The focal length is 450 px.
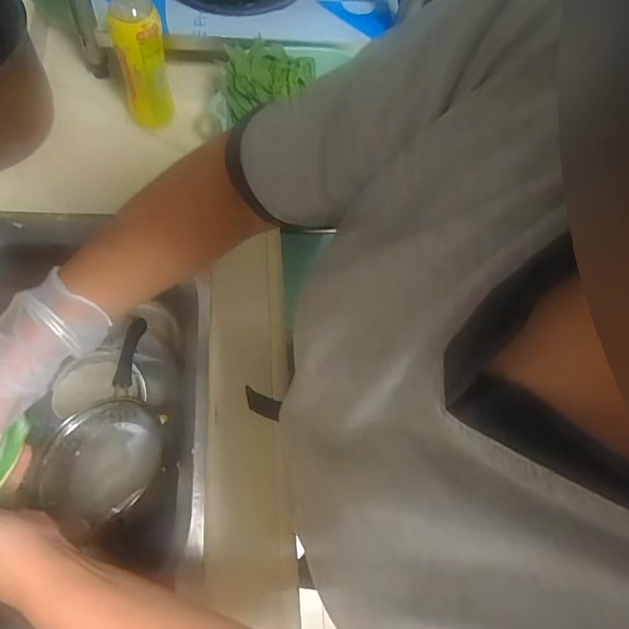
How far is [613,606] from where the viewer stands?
5.92 inches

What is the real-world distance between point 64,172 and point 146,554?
0.521 meters

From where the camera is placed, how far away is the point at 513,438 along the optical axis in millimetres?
179

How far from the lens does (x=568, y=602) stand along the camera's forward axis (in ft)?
0.523

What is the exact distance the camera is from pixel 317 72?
658 millimetres

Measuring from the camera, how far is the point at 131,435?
2.004 feet

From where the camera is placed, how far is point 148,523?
0.501 metres

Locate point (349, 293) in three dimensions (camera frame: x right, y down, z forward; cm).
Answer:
(1.7, -1.3, 25.1)

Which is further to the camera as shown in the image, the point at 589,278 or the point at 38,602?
the point at 38,602

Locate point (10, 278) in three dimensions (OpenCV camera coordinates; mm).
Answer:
(-431, -51, 585)

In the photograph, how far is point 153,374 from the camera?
2.276 ft

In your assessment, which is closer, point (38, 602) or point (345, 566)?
point (345, 566)

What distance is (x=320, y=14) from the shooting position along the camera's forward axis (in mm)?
711

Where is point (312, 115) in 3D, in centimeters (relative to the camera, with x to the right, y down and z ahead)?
(-0.2, -11.4, 25.0)

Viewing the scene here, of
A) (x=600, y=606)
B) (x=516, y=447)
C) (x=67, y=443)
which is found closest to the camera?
(x=600, y=606)

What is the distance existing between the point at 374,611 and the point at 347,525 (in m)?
0.037

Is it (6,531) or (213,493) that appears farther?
(213,493)

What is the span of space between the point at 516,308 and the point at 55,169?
26.13 inches

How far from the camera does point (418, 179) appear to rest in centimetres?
20.8

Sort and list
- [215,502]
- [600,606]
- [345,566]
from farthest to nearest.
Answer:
[215,502]
[345,566]
[600,606]

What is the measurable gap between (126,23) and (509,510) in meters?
0.593

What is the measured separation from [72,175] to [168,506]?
482 millimetres

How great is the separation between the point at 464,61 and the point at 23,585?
14.73 inches
